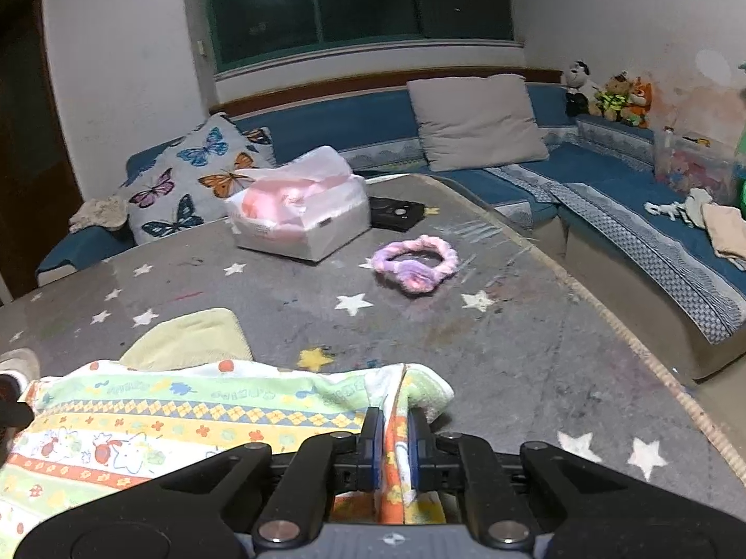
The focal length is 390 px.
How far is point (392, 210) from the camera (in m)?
0.367
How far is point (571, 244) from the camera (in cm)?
130.0
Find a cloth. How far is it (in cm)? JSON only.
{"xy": [157, 422], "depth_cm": 16.2}
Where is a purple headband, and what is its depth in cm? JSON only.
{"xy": [415, 264], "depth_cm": 26.7}
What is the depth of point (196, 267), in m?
0.362
